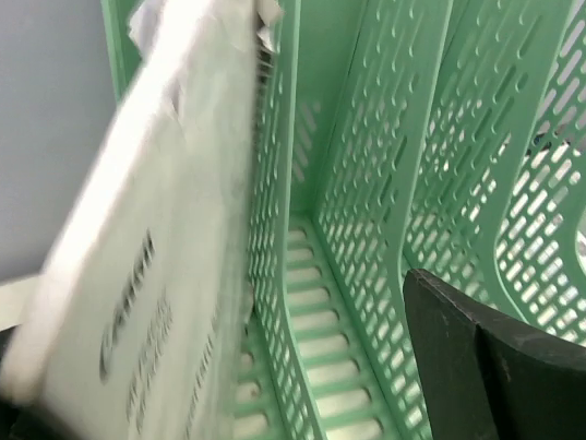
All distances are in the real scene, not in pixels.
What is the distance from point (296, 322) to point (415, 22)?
23.6 centimetres

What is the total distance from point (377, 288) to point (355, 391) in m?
0.079

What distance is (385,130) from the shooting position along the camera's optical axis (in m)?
0.286

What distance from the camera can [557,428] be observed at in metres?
0.060

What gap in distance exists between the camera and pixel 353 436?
29.9cm

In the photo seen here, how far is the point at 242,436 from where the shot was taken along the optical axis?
288mm

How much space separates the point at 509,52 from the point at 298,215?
0.231 metres

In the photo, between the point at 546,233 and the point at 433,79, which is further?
the point at 546,233

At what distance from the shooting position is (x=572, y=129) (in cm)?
32.4

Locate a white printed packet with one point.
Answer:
(145, 236)

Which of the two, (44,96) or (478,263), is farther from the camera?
(478,263)

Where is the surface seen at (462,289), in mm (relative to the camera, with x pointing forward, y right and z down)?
(346, 139, 57)

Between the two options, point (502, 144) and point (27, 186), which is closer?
point (502, 144)

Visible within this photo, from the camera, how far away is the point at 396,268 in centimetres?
28.4

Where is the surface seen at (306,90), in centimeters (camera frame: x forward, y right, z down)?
(32.3, 1.0, -9.7)

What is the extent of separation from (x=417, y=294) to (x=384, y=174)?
16.8 centimetres

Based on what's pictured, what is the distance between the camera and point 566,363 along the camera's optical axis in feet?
0.214

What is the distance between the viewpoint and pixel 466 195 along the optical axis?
0.329m
